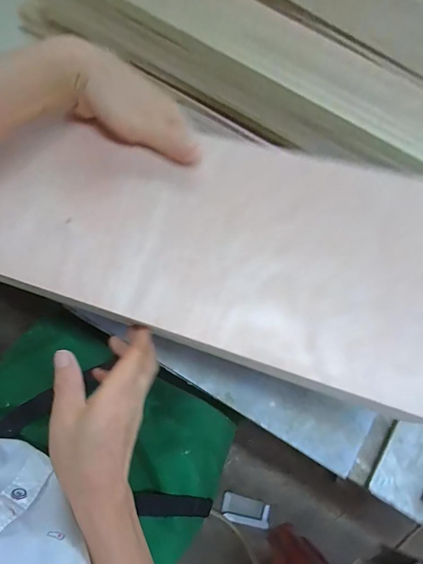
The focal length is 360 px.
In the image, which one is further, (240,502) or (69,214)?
(240,502)

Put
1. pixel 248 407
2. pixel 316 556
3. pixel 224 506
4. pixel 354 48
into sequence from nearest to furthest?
pixel 248 407
pixel 354 48
pixel 316 556
pixel 224 506

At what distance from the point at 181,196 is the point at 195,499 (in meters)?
0.352

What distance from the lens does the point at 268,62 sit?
468 mm

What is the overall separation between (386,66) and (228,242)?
0.314m

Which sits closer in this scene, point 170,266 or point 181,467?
point 170,266

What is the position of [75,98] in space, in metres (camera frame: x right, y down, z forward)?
(-0.112, -0.143, 0.319)

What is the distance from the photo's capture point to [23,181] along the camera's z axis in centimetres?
34.2

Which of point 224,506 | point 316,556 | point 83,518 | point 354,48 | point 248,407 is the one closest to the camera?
point 83,518

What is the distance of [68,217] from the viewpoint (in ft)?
1.041

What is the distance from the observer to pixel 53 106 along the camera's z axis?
31.8 cm

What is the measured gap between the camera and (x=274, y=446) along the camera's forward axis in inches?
38.61

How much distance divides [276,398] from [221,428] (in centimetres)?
11.1

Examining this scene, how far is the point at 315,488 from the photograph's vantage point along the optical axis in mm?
923

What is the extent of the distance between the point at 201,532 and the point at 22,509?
761 mm

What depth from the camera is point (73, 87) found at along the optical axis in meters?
0.310

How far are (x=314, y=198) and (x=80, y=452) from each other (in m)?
0.255

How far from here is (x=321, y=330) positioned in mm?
257

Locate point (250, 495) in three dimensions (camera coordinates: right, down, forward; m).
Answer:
(0.111, 0.600, 0.903)

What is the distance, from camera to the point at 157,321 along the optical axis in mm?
276

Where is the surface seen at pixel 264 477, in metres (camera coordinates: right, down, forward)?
(0.151, 0.562, 0.933)

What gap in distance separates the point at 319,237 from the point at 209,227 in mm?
83

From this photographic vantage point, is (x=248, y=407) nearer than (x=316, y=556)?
Yes
